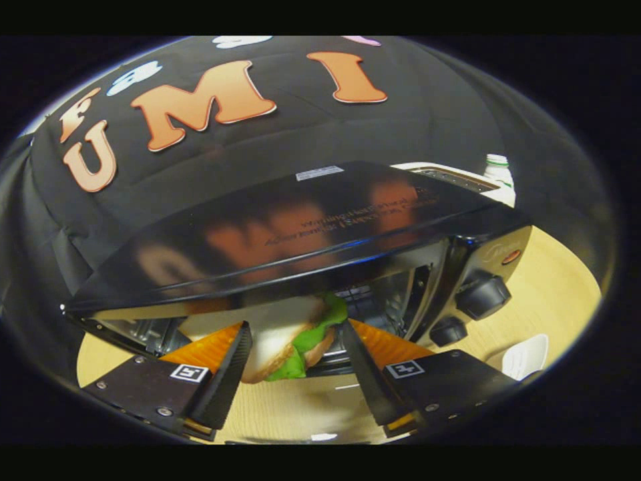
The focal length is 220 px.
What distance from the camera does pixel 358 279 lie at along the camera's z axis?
95 millimetres

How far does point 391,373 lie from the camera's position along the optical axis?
69mm

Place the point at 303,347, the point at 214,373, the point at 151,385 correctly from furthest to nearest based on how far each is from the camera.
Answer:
the point at 303,347 → the point at 214,373 → the point at 151,385

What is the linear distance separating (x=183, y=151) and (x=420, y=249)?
56.7cm

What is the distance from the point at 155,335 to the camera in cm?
17.9

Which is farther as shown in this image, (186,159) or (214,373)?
(186,159)

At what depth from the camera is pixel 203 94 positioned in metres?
0.34

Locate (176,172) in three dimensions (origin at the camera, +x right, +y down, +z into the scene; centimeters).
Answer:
(-36.5, -21.1, 45.2)

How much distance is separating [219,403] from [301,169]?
0.55m

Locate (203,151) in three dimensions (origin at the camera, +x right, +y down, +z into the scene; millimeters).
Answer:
(-278, -256, 439)

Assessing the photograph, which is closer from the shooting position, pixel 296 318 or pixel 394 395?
pixel 394 395

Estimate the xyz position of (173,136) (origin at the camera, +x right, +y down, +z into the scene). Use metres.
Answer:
(-0.345, -0.300, 0.387)

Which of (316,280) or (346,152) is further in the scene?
(346,152)

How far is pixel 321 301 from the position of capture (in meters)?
0.16

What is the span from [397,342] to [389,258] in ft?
0.19

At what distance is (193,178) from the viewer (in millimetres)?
475

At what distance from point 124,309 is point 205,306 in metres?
0.07

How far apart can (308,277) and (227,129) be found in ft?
1.65

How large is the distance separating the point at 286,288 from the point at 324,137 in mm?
498

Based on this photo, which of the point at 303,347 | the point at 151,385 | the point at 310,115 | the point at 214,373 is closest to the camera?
the point at 151,385

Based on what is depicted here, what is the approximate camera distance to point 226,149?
1.480 feet

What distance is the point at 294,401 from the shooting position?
0.16m

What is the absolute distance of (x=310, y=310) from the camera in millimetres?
153
